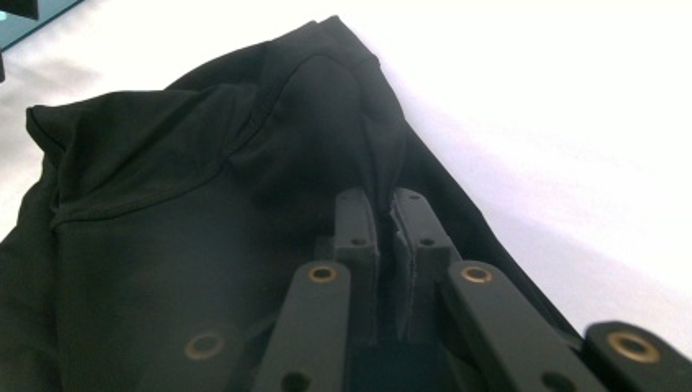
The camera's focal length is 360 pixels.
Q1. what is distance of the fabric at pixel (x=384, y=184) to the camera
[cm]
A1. 13 centimetres

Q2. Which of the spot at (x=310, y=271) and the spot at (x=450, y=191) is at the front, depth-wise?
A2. The spot at (x=310, y=271)

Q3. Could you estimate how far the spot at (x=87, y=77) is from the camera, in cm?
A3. 27 centimetres

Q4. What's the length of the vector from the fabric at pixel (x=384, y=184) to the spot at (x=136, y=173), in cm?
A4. 13 centimetres

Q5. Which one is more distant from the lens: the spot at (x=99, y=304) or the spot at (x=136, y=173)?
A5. The spot at (x=136, y=173)

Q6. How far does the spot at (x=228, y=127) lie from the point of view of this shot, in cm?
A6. 18 centimetres

